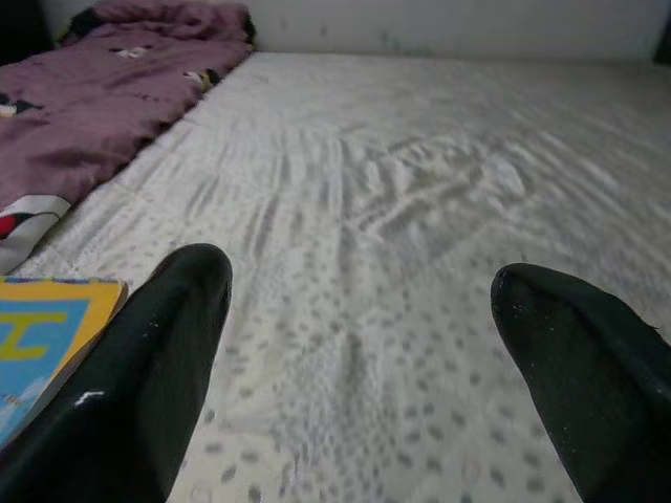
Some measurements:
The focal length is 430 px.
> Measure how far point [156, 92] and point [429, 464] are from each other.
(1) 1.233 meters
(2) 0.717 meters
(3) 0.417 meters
2
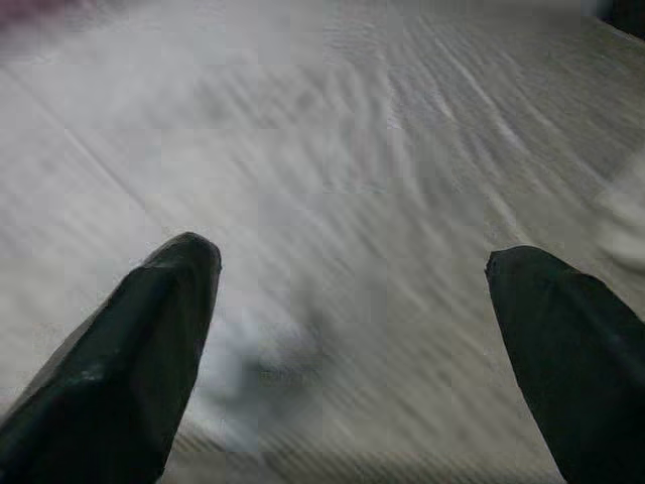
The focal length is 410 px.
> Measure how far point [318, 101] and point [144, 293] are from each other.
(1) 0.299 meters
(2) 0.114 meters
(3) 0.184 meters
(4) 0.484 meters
4
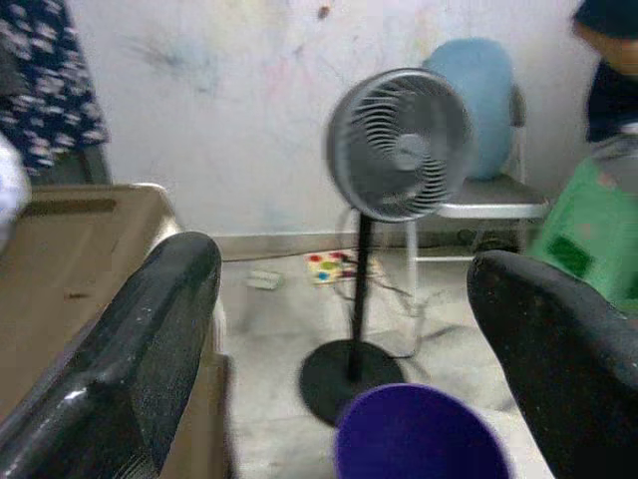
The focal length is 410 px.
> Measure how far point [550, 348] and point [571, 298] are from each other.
0.010 meters.
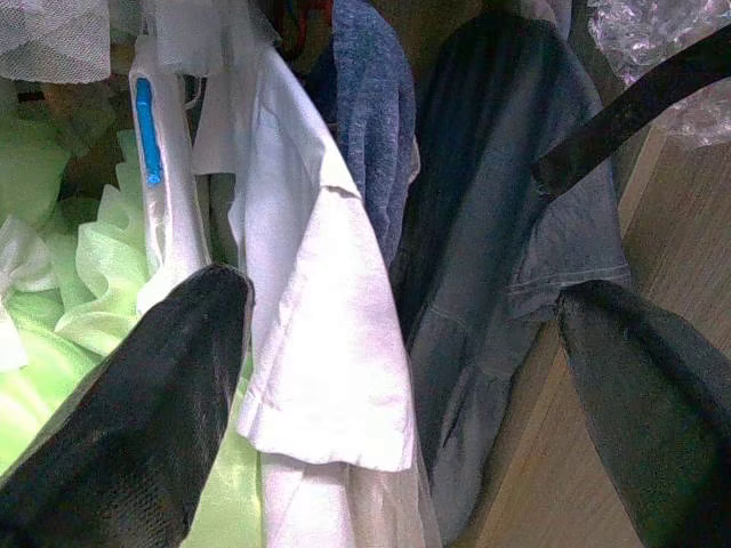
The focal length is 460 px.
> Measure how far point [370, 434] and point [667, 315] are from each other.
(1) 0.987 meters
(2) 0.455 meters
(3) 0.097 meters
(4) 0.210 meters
4
